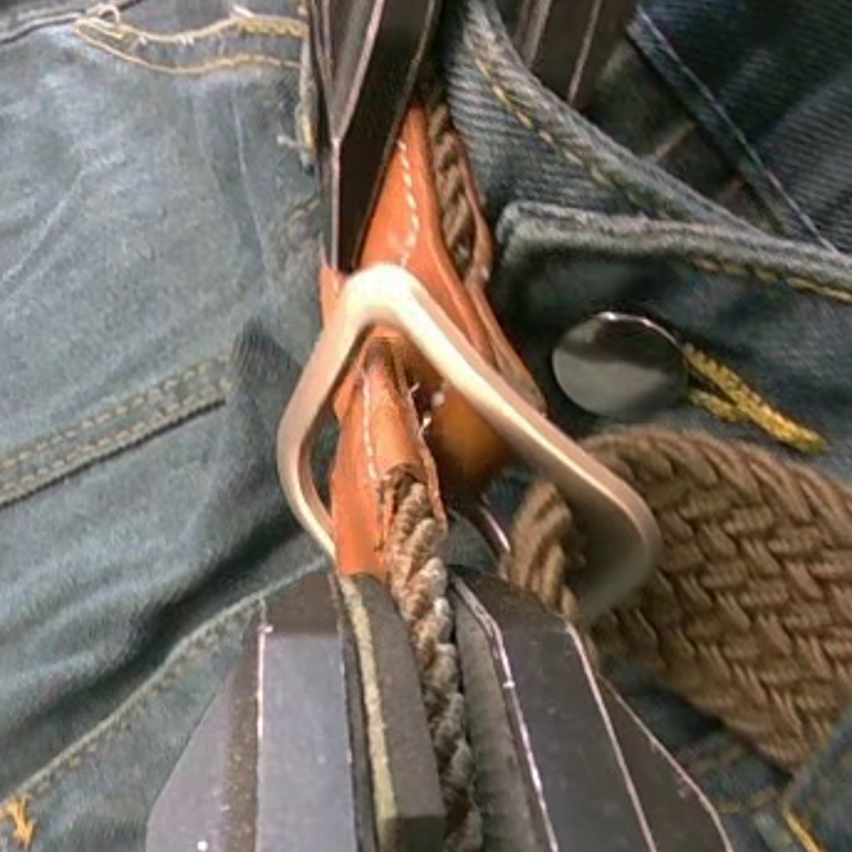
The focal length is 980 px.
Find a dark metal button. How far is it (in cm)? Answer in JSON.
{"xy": [620, 370], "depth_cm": 11.0}
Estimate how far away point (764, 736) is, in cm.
9.5
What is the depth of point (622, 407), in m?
0.112
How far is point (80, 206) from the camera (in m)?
0.236
